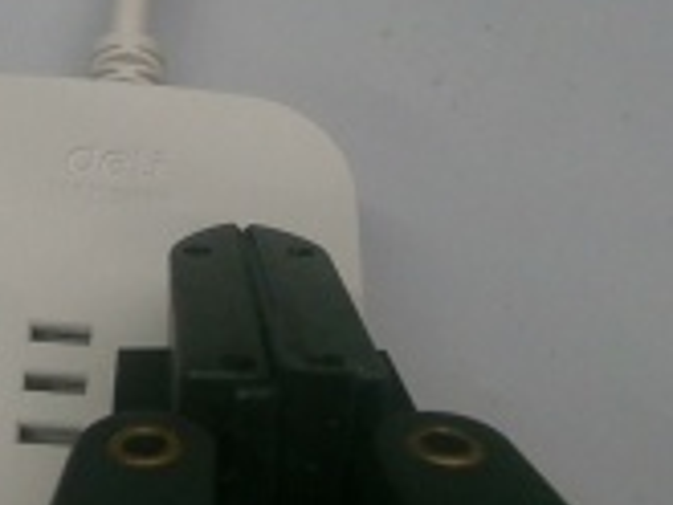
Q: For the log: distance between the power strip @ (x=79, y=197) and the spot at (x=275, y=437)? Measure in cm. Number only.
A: 5.9
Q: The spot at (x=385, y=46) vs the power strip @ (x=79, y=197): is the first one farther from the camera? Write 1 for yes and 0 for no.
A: 1
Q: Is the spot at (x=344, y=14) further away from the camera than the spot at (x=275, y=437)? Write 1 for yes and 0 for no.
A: 1
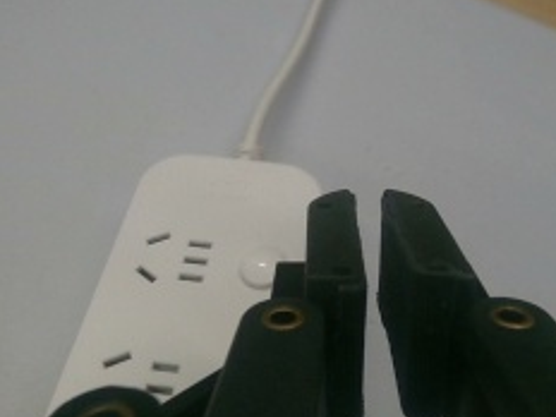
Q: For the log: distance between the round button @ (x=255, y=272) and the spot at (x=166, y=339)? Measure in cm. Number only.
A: 3.5
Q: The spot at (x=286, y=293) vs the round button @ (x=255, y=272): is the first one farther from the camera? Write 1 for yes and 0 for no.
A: 0
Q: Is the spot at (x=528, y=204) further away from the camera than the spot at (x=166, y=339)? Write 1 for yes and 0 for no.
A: 1
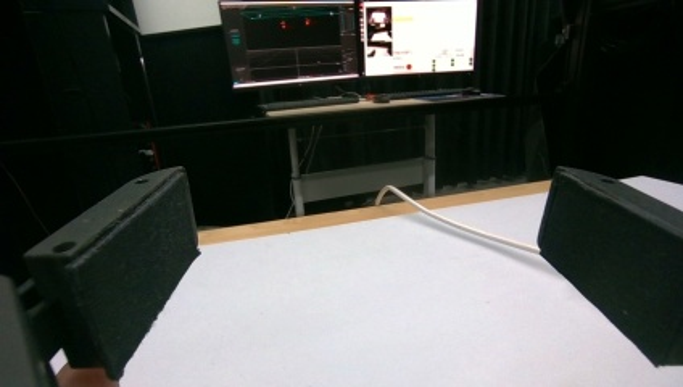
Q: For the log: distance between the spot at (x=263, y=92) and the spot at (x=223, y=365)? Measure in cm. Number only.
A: 181.9
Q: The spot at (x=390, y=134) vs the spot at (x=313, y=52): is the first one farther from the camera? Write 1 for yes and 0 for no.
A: 1
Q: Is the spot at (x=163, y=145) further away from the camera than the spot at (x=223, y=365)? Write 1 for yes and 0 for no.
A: 1
